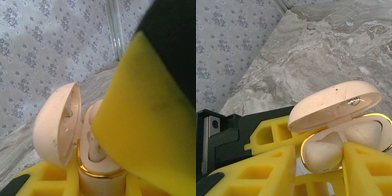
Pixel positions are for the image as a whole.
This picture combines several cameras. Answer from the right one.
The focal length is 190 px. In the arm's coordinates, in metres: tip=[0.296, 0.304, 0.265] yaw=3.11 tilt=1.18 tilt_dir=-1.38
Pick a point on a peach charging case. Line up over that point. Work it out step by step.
Peach charging case: at (335, 104)
Where the gripper would land: (319, 152)
Gap right in the image ≈ 0.015 m
Gap up in the image ≈ 0.017 m
Image right, in the arm's axes = (cos(yaw), sin(yaw)) = (cos(3.11), sin(3.11)) = (-1.000, 0.032)
Image up, in the arm's axes = (-sin(yaw), cos(yaw)) = (-0.032, -1.000)
Move = gap right × image right + gap up × image up = 0.015 × (-1.000, 0.032) + 0.017 × (-0.032, -1.000) = (-0.016, -0.017) m
Goal = tip + move = (0.296, 0.304) + (-0.016, -0.017) = (0.280, 0.287) m
Length of the move = √((-0.016)² + (-0.017)²) = 0.023 m
Lined up to begin with (within 0.02 m)? 0.023 ≥ 0.02, so no
